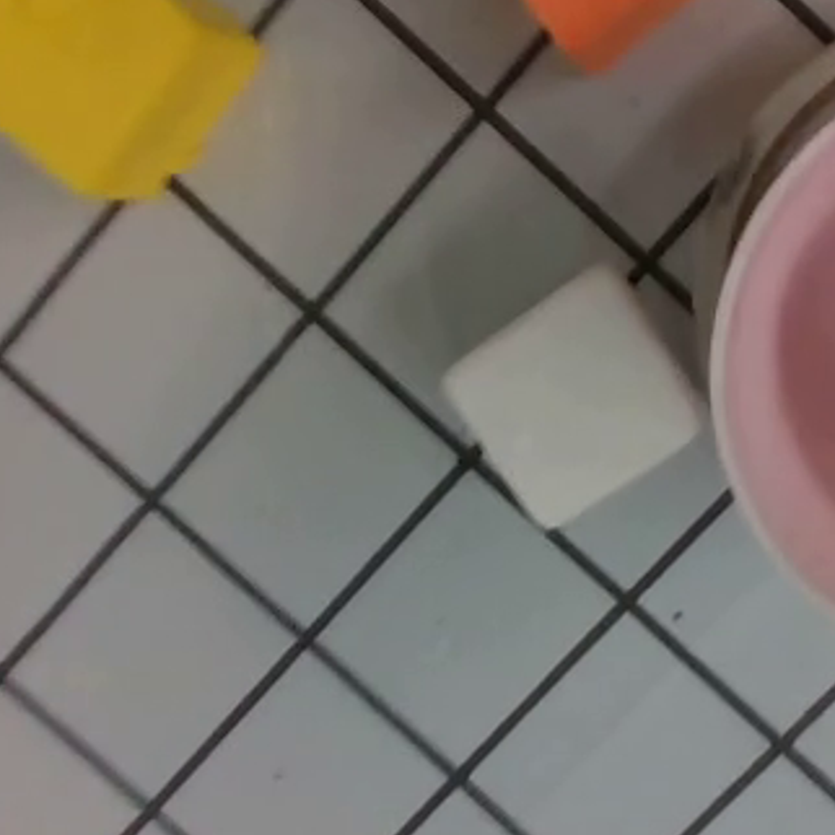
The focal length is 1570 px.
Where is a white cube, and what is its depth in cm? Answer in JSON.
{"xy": [571, 392], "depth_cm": 26.3}
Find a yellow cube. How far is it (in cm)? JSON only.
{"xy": [94, 50], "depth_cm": 25.7}
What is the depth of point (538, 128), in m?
0.286
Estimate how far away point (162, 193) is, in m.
0.295
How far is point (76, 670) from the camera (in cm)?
31.3
